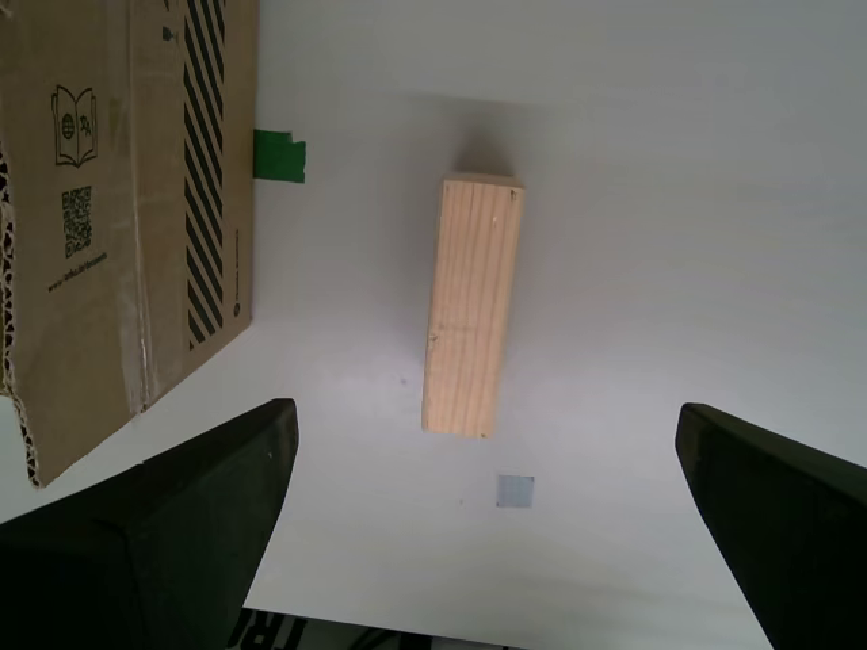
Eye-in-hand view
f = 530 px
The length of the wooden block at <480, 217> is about 12.5cm.
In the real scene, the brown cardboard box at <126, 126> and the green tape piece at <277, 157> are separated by 11.7cm, point to point.
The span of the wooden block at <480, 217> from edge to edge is 3.6cm.
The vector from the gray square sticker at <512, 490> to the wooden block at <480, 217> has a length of 20.0cm.
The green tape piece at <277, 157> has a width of 2.9cm.
